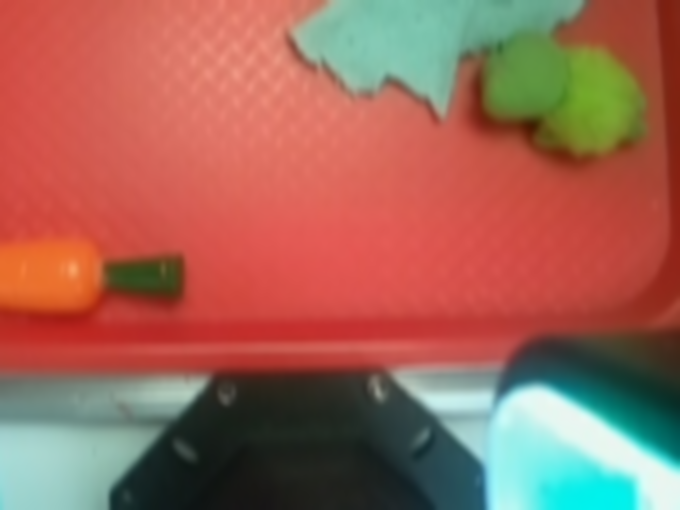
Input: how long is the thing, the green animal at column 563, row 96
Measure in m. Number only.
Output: 0.068
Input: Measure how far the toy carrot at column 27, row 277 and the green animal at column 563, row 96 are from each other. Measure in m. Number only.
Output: 0.219
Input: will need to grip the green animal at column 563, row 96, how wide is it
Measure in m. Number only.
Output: 0.042
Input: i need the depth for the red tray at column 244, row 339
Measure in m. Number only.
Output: 0.275
